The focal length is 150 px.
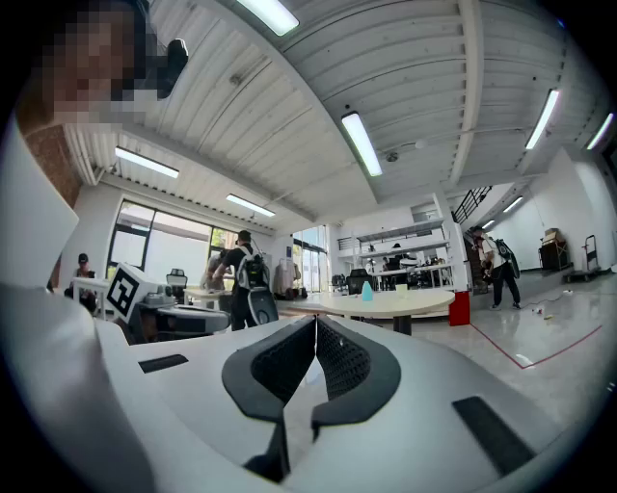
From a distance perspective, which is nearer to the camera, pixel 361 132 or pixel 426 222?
pixel 361 132

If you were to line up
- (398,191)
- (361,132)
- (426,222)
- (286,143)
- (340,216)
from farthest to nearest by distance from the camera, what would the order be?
(340,216)
(398,191)
(426,222)
(286,143)
(361,132)

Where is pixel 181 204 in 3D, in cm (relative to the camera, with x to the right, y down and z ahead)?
(-344.0, -100.5, 289.1)

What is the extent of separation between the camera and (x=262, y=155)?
209.0 cm

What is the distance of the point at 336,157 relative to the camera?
2223mm

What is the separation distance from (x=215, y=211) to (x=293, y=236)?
3.075 m

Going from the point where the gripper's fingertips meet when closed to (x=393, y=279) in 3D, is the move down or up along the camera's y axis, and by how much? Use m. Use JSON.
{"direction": "down", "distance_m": 0.821}

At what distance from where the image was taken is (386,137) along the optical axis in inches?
69.58

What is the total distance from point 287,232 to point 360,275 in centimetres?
313.1

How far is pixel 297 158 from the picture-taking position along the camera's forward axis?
2218 mm

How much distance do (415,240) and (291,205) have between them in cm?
688.0

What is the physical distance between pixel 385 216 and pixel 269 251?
231.15 inches

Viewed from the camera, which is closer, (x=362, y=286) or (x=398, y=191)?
(x=362, y=286)

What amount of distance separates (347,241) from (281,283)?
3.361 m

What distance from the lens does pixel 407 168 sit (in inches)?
93.17

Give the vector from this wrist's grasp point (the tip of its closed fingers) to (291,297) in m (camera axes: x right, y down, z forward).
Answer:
(-0.850, 1.896, 4.939)

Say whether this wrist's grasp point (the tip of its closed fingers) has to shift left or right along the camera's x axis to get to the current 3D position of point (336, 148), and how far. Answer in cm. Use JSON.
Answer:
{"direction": "right", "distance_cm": 34.9}

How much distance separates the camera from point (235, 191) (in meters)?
2.973

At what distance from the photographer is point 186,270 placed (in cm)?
316.7

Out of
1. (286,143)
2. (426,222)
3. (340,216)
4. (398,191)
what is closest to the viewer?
(286,143)

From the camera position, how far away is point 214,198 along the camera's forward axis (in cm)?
315.6

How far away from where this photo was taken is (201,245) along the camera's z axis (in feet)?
11.804

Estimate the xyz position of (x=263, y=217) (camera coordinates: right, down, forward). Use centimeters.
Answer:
(-162.2, -83.3, 437.5)

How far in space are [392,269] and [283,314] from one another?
312.2cm

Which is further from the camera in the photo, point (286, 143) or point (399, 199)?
point (399, 199)

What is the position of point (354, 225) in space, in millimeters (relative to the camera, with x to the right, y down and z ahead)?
(1921, -875, 6973)

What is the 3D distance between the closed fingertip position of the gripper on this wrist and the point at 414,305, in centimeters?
77.9
